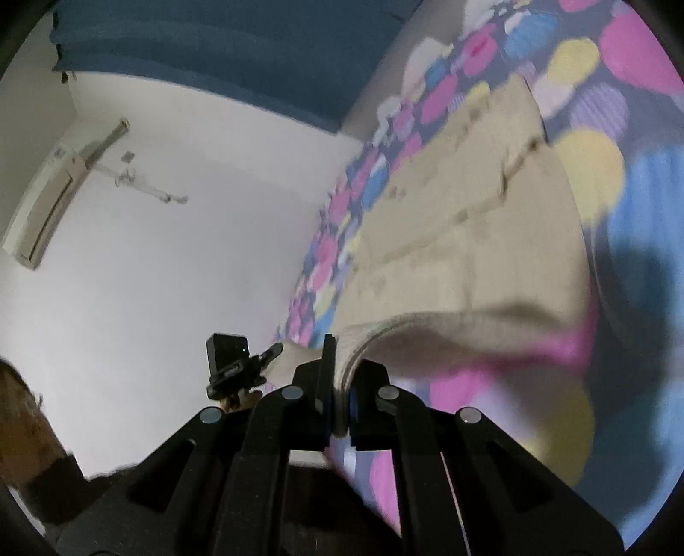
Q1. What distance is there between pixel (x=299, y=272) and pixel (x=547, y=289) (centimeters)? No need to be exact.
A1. around 127cm

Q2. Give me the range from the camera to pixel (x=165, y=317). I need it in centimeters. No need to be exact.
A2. around 108cm

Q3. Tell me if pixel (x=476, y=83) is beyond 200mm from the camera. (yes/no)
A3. yes

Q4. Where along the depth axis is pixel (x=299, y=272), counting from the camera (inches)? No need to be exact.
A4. around 53in

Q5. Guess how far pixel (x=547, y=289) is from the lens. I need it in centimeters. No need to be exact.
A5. around 13cm

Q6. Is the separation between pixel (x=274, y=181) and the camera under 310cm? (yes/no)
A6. yes

